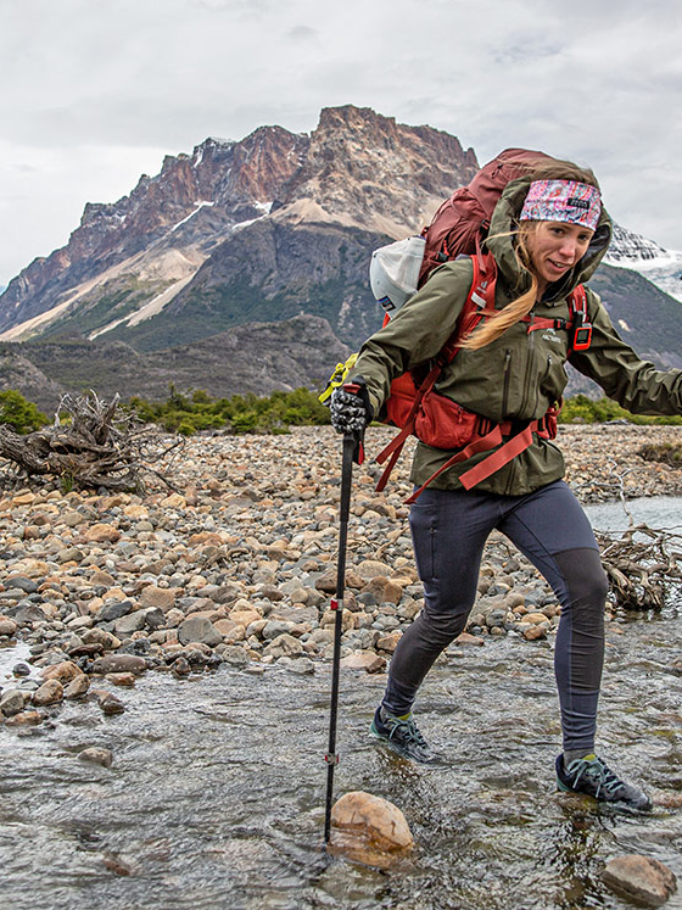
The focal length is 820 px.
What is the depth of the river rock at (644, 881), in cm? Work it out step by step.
Endpoints: (606, 863), (674, 892)
True span ≈ 26.8 cm
Span in pixels = √((674 − 606)² + (892 − 863)²) = 74 px
Distance from the camera = focal length × true span ÷ span in pixels = 820 × 26.8 ÷ 74 = 297.0 cm
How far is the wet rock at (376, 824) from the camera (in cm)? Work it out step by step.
Endpoints: (329, 838), (413, 838)
True span ≈ 34.1 cm
Span in pixels = 413 − 329 = 84 px
Distance from the camera = focal length × true span ÷ span in pixels = 820 × 34.1 ÷ 84 = 332.9 cm
